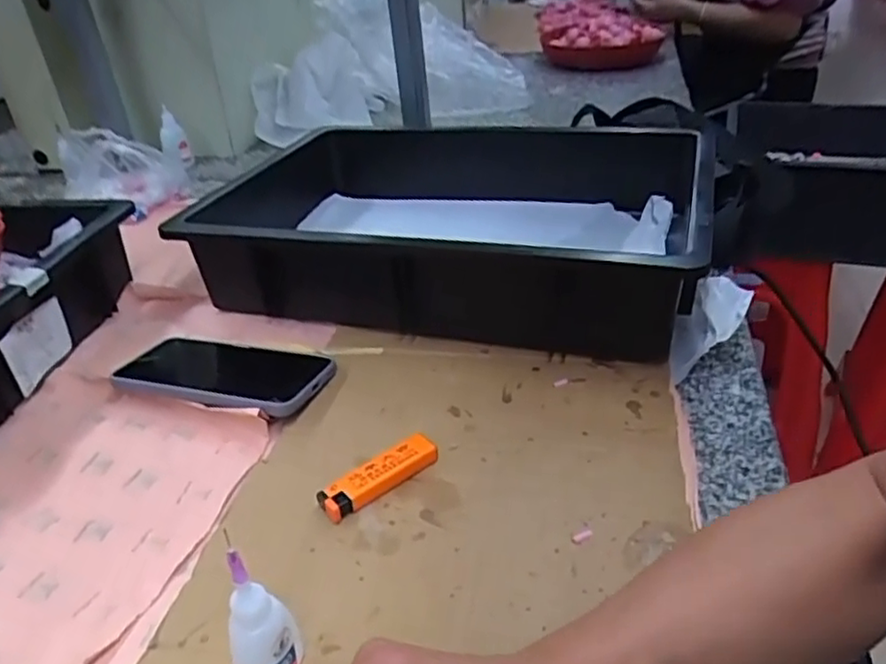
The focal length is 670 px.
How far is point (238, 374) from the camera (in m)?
0.53
